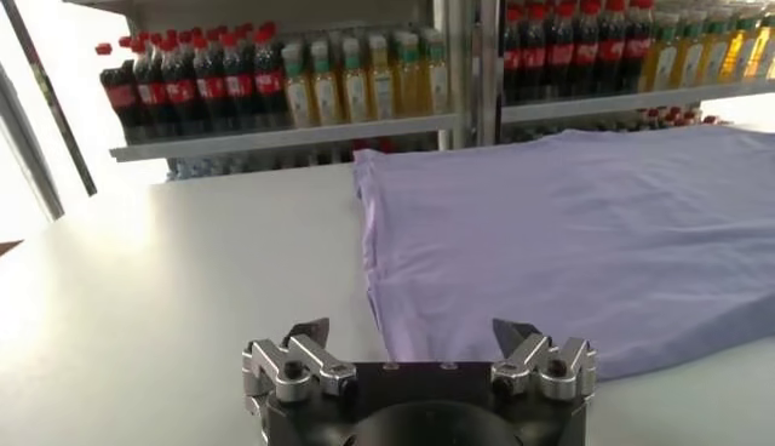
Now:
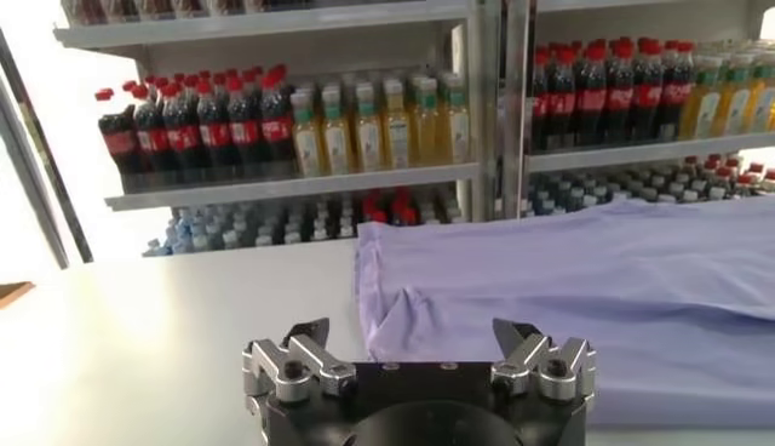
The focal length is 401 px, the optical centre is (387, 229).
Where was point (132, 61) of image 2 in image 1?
[123, 17]
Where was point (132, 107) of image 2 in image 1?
[131, 61]
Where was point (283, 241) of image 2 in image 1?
hidden
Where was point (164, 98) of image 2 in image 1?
[161, 53]
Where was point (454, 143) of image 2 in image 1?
[434, 95]
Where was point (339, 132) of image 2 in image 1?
[328, 85]
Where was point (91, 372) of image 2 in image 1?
[151, 248]
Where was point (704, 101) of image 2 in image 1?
[662, 55]
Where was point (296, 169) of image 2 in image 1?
[288, 120]
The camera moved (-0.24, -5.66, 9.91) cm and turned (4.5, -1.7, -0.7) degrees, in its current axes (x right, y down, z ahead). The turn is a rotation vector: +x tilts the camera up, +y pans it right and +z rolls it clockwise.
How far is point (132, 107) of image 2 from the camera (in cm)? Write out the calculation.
Match in image 1: (131, 61)
Lens distortion: small
Without the rotation = (131, 61) rotated by (-4.5, 1.7, 0.7) degrees = (156, 97)
Shift in x = 156 − 132 = 24 px
Pixels from centre = 156 − 387 = -231 px
Depth = (focal length × move right − pixels from centre × move ahead) ÷ shift = (401 × (-0.24) − (-231) × 9.91) ÷ 24 = (-96.24 − (-2289.21)) ÷ 24 = 2192.97 ÷ 24 = 91.4 cm
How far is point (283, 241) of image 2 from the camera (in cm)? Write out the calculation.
Match in image 1: hidden, so can't triangulate
Depth ≈ 107.1 cm
